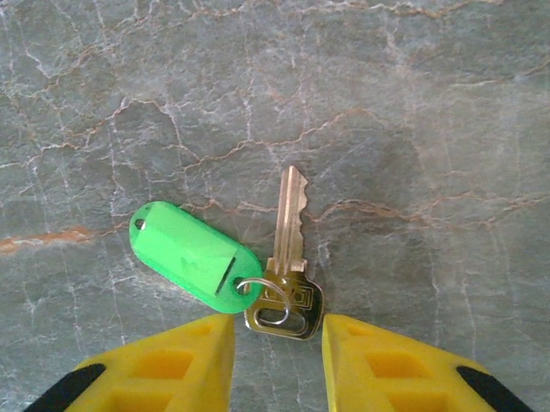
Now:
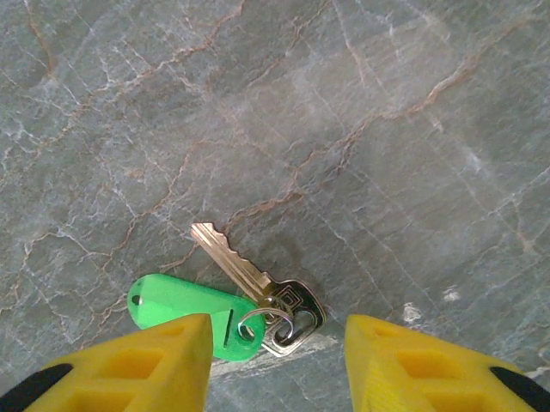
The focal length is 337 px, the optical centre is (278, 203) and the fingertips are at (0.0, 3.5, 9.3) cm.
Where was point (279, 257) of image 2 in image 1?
[362, 267]
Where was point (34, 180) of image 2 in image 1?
[171, 42]
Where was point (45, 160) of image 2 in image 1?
[194, 28]
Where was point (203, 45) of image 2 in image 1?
[434, 14]
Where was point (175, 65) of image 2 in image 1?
[392, 16]
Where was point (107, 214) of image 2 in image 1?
[223, 120]
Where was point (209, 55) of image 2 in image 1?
[434, 27]
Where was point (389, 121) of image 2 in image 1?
out of view
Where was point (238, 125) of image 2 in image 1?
[413, 118]
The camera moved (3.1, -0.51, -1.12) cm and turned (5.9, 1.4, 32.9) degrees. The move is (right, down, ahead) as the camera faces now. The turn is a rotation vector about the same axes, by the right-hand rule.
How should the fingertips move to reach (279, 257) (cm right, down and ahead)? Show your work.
Same point in image 1: (362, 267)
Lens distortion: small
Corrected for the turn = (362, 267) rotated by (-5.9, -1.4, -32.9) degrees = (386, 246)
Disparity in x = 386 - 279 = 107 px
Pixels from centre = 386 - 278 = 108 px
Depth = (focal length × move right - pixels from centre × move ahead) / disparity = (337 × 3.1 - 108 × (-1.12)) / 107 = (1044.7 - (-120.96)) / 107 = 1165.66 / 107 = 10.9 cm
Right of the camera = (x - centre x) × depth / focal length = (279 - 278) × 10.9 / 337 = 0.0 cm
Down from the camera = (y - centre y) × depth / focal length = (257 - 203) × 10.9 / 337 = 1.7 cm
From the fingertips = (right, down, depth) - fingertips = (0.0, 1.7, 10.9) - (0.0, 3.5, 9.3) = (0.0, -1.8, 1.6) cm
Between the fingers? no
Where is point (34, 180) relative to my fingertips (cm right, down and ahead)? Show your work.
Same point in image 1: (171, 42)
Lens distortion: small
Corrected for the turn = (171, 42) rotated by (-5.9, -1.4, -32.9) degrees = (106, 162)
Disparity in x = 106 - 34 = 72 px
Pixels from centre = 106 - 278 = -172 px
Depth = (focal length × move right - pixels from centre × move ahead) / disparity = (337 × 3.1 - (-172) × (-1.12)) / 72 = (1044.7 - 192.64) / 72 = 852.06 / 72 = 11.8 cm
Right of the camera = (x - centre x) × depth / focal length = (34 - 278) × 11.8 / 337 = -8.5 cm
Down from the camera = (y - centre y) × depth / focal length = (180 - 203) × 11.8 / 337 = -0.8 cm
From the fingertips = (right, down, depth) - fingertips = (-8.5, -0.8, 11.8) - (0.0, 3.5, 9.3) = (-8.5, -4.3, 2.5) cm
Between the fingers? no
